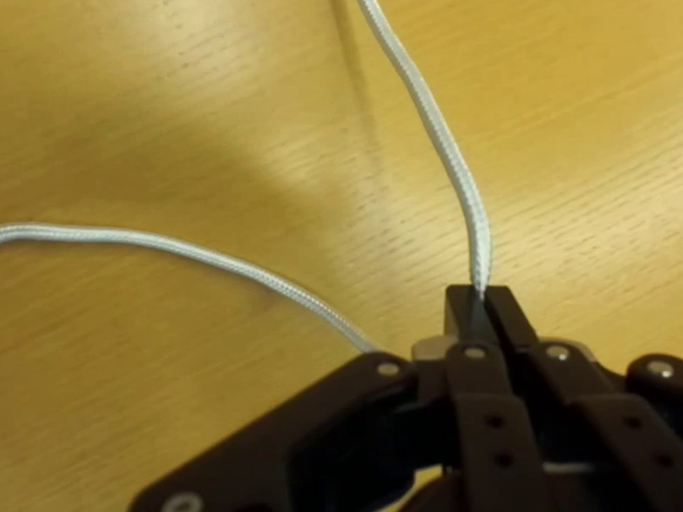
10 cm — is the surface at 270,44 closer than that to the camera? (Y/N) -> N
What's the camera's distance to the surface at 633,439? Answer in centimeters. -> Roughly 9.2 cm.
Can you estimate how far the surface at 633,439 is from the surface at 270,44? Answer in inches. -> About 8.1 in, straight-line.
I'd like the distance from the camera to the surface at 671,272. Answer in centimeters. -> The depth is 30.8 cm.
